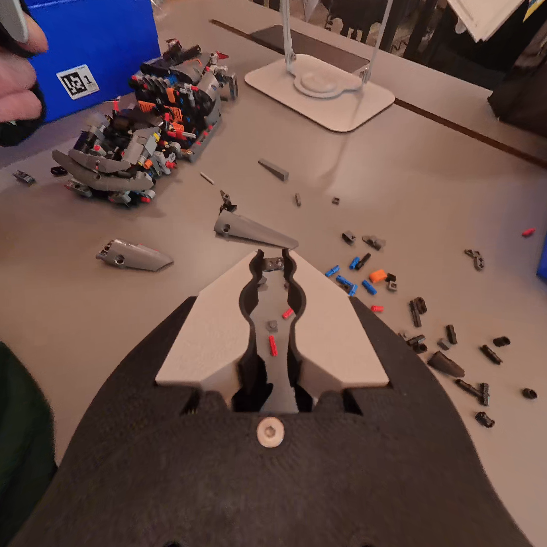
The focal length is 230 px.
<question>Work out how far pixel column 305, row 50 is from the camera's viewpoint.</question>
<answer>47.2 cm.</answer>
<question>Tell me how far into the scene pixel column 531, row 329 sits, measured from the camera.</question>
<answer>20.5 cm.</answer>
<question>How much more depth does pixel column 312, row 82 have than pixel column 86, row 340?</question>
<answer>19.8 cm.</answer>
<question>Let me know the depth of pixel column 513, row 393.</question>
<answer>17.9 cm.</answer>
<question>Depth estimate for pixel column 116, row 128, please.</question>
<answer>26.2 cm.</answer>
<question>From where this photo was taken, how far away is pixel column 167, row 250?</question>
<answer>23.0 cm.</answer>
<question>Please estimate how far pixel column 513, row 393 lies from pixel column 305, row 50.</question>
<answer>63.7 cm.</answer>
